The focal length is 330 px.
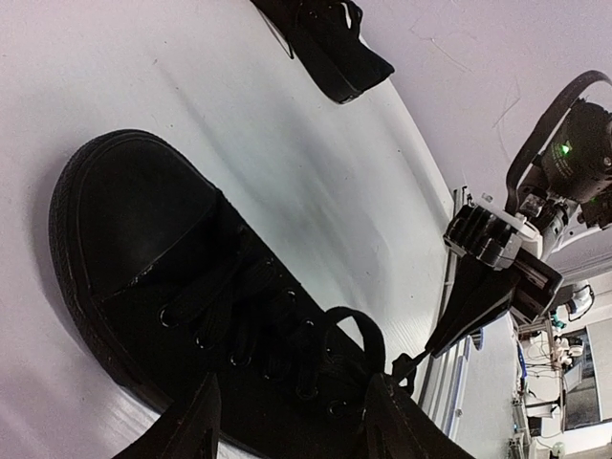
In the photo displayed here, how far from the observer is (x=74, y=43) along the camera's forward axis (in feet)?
0.444

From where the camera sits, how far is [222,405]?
4.38 inches

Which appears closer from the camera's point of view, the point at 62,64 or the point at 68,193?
the point at 68,193

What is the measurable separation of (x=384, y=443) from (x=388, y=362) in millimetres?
207

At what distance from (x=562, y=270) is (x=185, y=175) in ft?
2.766

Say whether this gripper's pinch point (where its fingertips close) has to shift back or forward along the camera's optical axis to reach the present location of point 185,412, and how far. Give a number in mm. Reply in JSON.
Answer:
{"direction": "back", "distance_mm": 25}

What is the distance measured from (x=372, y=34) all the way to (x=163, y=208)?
59.2 cm

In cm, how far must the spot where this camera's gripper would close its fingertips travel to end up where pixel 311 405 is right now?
4.4

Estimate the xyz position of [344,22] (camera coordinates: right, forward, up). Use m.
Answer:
(0.050, 0.300, 0.214)

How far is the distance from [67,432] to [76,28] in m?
0.210

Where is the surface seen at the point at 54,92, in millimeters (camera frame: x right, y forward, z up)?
(-124, 123, 66)

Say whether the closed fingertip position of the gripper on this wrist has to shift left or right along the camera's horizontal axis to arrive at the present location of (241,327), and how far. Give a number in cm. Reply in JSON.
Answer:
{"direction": "left", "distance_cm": 2.2}

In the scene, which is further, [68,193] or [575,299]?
[575,299]

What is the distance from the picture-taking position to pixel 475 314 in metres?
0.202

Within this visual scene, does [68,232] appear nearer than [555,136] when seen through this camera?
Yes

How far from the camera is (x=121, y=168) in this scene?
10.5cm

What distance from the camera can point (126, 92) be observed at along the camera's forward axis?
157mm

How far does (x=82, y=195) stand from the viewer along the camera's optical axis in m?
0.095

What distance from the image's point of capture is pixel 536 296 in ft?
0.614

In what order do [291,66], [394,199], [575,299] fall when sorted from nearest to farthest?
[291,66] < [394,199] < [575,299]

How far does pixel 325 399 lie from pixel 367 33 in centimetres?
62.0

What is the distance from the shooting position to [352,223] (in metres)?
0.289

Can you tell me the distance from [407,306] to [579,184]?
0.700 feet

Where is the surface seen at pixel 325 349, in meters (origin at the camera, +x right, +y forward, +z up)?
(0.012, 0.138, -0.056)

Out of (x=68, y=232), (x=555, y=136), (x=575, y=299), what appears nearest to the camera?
(x=68, y=232)

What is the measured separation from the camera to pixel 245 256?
4.95 inches

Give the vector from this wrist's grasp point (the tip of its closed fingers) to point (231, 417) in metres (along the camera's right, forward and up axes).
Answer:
(-0.027, 0.019, -0.026)
